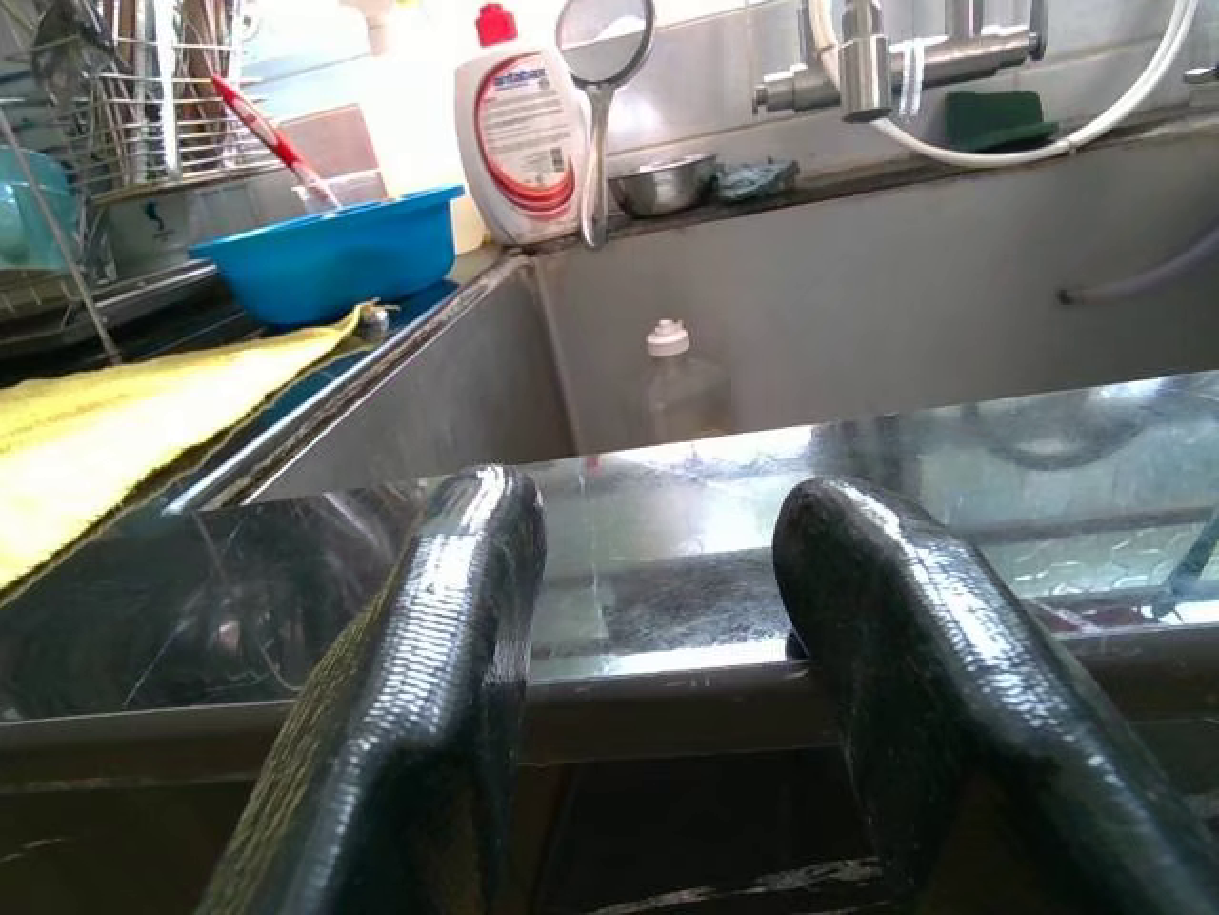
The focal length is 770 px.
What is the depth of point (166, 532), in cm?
20.7
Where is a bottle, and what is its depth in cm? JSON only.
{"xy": [522, 124], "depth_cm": 54.5}
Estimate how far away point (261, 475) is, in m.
0.258
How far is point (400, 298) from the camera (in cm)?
46.7
